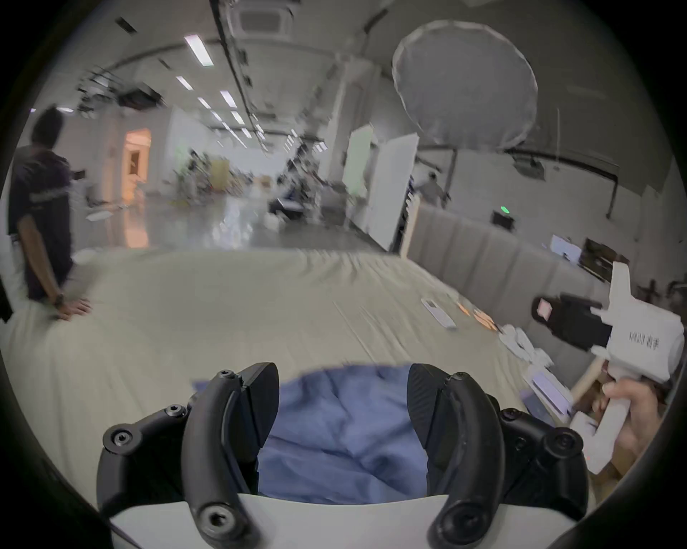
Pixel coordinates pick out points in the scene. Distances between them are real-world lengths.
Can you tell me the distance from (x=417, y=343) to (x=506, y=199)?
728.5cm

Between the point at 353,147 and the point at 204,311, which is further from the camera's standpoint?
the point at 353,147

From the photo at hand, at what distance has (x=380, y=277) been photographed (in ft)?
2.849

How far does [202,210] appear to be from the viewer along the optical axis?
3.648 m

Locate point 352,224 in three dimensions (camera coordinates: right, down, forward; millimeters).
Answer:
(207, -1165, 4539)

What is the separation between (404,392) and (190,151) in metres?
7.316

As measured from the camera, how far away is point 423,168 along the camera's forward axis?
8.083 meters

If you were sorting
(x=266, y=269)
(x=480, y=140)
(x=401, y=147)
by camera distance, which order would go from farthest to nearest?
(x=401, y=147) > (x=480, y=140) > (x=266, y=269)

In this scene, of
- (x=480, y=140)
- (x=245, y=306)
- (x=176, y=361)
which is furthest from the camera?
(x=480, y=140)

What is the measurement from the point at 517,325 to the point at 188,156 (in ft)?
24.514

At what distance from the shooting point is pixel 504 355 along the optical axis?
49.4 cm

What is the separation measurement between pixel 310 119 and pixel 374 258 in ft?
22.962

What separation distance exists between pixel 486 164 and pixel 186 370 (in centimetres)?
845.2

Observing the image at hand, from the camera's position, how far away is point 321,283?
713 millimetres

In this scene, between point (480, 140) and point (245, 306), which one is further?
point (480, 140)

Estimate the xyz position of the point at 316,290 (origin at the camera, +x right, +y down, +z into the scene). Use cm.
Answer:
(-8.9, 4.9, 66.3)

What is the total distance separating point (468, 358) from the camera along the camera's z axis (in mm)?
474

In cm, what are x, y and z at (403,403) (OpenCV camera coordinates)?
(11.4, 24.6, 33.1)

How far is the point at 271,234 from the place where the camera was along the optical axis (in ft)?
9.560

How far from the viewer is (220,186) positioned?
510.8cm

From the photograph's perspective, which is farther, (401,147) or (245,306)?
(401,147)

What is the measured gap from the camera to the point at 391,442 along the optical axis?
0.254 meters

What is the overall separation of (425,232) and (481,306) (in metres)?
0.497
